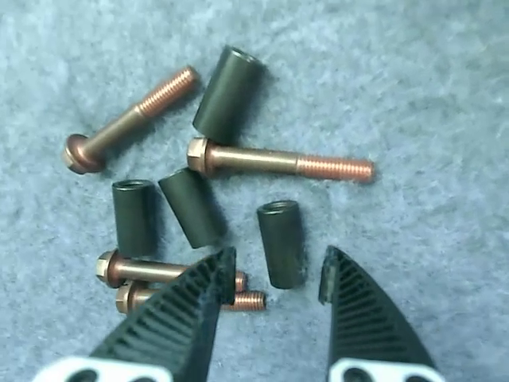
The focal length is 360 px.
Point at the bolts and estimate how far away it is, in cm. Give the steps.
Position in the image: (278, 161)
Endpoints: (188, 154), (372, 179)
Span in pixels = √((372 - 188)² + (179 - 154)²) = 186 px
Real span ≈ 7.4 cm
Distance = focal length · real span / span in pixels = 360 · 7.4 / 186 = 14.3 cm
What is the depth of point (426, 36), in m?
0.125
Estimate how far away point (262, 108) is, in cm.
14.9
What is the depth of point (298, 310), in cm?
16.8
